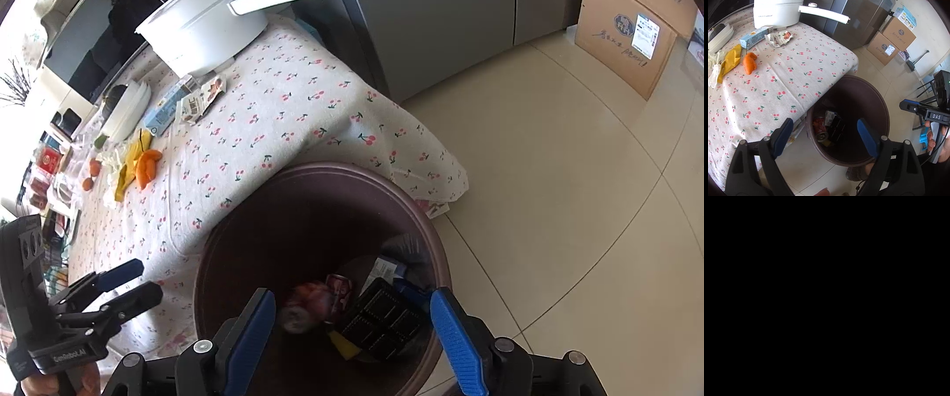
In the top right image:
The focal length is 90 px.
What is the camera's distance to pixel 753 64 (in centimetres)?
15.0

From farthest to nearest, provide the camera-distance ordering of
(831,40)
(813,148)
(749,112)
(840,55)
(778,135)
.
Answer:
(813,148) > (831,40) > (840,55) > (749,112) > (778,135)

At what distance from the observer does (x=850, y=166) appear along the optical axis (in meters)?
0.161

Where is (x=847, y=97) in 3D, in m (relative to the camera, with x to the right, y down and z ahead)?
(0.089, 0.010, 0.367)

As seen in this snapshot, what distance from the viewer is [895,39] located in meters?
0.654

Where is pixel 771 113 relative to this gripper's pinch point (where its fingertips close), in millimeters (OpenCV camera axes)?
(-91, -3, 8)

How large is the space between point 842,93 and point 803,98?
21.7 cm

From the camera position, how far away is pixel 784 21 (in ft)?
0.818

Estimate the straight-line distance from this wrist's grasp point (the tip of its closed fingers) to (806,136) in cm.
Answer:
35.6

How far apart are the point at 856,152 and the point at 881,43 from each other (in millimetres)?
1100

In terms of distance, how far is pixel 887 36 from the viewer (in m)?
0.705

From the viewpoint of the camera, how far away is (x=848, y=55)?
0.276m

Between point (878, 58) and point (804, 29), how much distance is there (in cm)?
99.7

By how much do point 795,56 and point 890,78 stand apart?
1069mm

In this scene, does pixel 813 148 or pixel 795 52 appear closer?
pixel 795 52

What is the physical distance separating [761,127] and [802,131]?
13.27 inches

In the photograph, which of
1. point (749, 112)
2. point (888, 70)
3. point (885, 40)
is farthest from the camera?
point (888, 70)

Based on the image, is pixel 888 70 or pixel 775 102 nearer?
pixel 775 102

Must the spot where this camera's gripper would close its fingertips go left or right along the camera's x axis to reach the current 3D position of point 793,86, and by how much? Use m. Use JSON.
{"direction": "left", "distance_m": 0.061}

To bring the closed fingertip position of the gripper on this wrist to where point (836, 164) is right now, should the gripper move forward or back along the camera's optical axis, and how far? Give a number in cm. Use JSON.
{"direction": "forward", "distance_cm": 2.8}

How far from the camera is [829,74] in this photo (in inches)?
8.34

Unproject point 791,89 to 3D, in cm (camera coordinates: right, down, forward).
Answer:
(-6.5, -1.0, 16.9)

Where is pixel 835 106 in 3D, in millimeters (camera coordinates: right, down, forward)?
(50, 58, 469)

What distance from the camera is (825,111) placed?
0.481 metres

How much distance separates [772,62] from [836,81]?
0.537ft

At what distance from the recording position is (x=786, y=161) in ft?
1.120

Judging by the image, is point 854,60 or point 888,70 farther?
point 888,70
